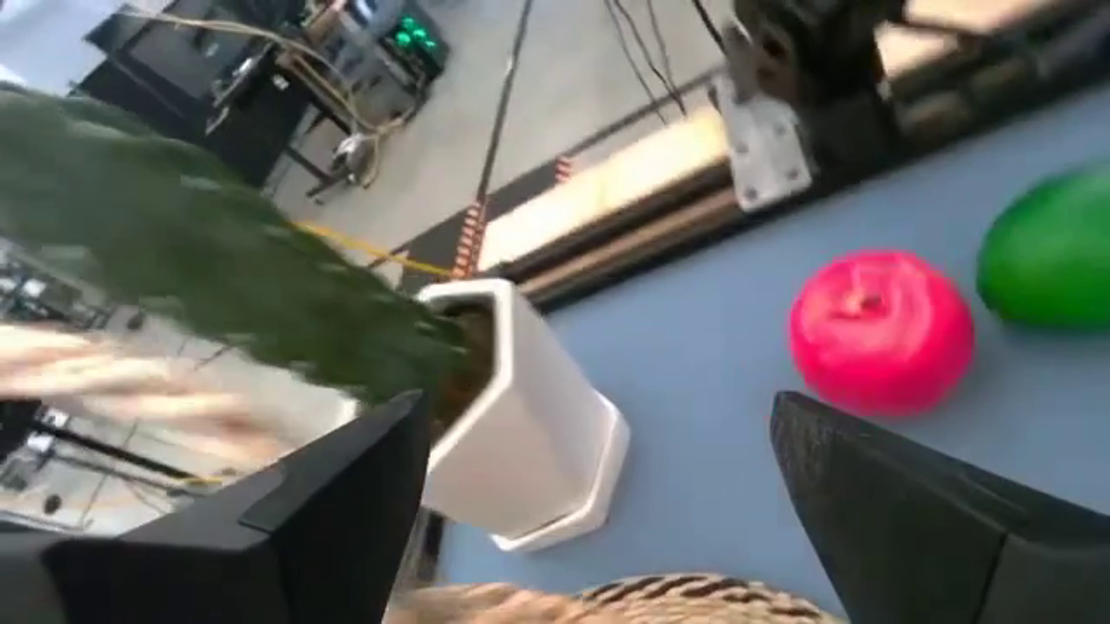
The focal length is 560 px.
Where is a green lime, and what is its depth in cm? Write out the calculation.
Position in the image: (1050, 252)
Edge pixels: (1043, 181), (1043, 328)
Size in the image = 328 - 181 = 147 px
Physical size ~ 6.5 cm
Depth = focal length * physical size / size in the image = 560 * 6.5 / 147 = 24.8 cm
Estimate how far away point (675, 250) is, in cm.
43.9
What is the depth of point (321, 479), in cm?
6.8
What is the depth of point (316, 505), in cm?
6.3
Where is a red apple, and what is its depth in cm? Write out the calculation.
Position in the image: (880, 330)
Edge pixels: (881, 250), (881, 415)
Size in the image = 415 - 250 = 165 px
Physical size ~ 7.6 cm
Depth = focal length * physical size / size in the image = 560 * 7.6 / 165 = 25.8 cm
